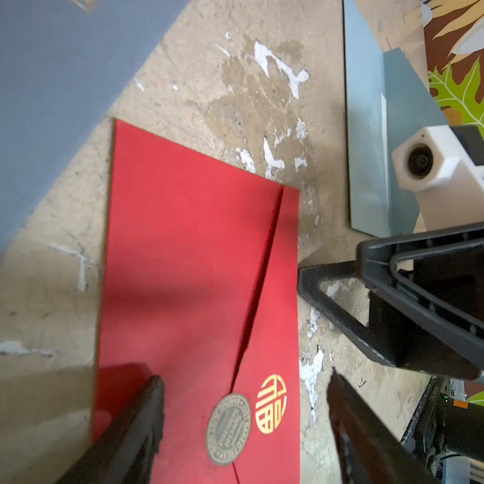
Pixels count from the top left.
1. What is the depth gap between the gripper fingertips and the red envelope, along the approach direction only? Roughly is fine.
0.02 meters.
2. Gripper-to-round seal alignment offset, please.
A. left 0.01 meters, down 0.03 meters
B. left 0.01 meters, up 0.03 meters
A
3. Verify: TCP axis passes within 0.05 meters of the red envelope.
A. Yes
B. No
A
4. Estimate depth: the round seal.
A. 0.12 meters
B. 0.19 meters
A
